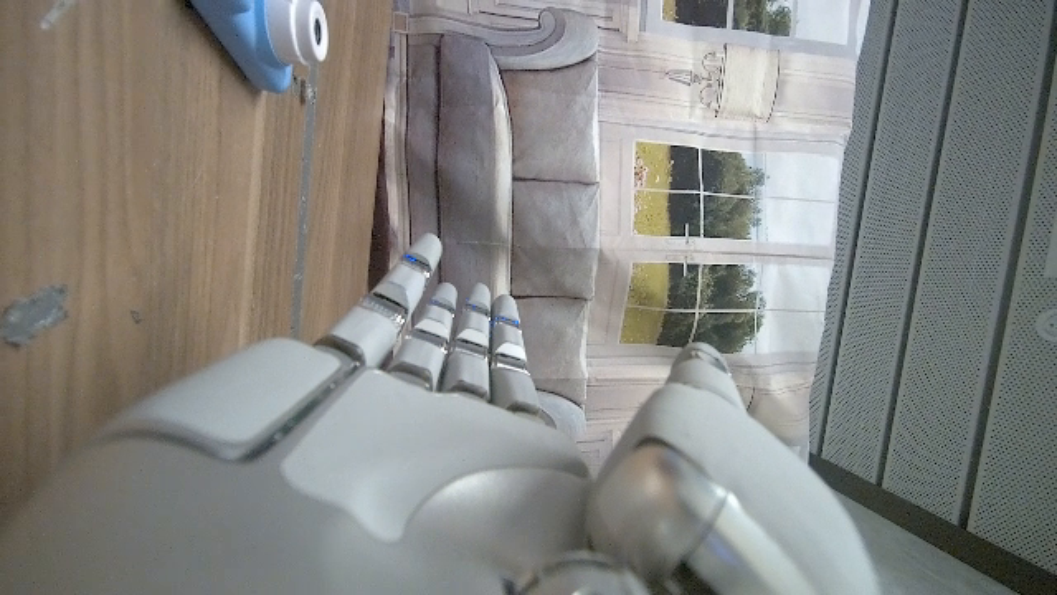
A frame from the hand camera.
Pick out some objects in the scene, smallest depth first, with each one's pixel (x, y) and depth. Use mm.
gray perforated metal panel: [924, 43]; 1176 mm
gray perforated metal panel: [869, 85]; 1303 mm

